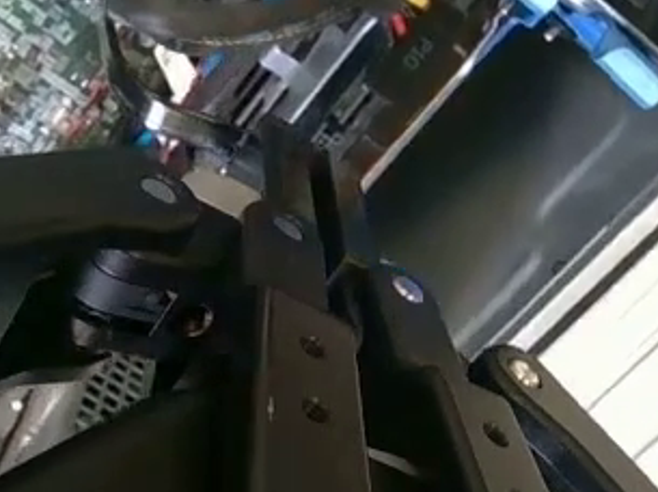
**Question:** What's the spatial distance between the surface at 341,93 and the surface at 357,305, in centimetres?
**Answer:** 7.6 centimetres

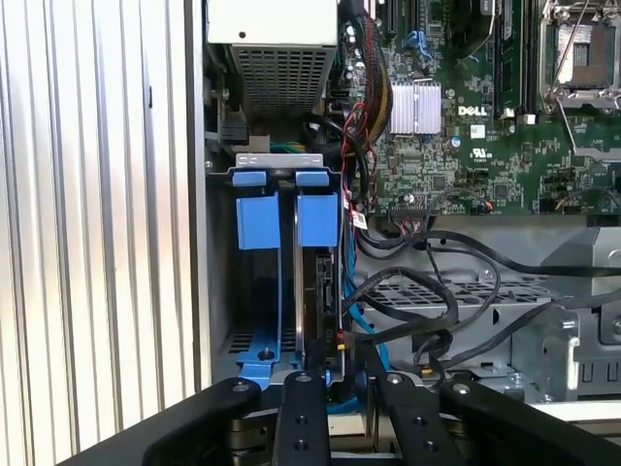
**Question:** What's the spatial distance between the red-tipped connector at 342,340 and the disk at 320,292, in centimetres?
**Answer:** 2.7 centimetres

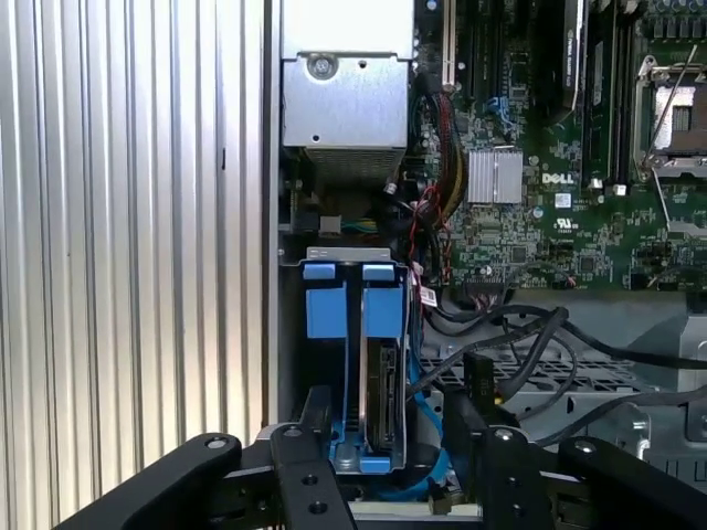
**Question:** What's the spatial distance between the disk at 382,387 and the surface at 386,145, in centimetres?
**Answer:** 12.7 centimetres

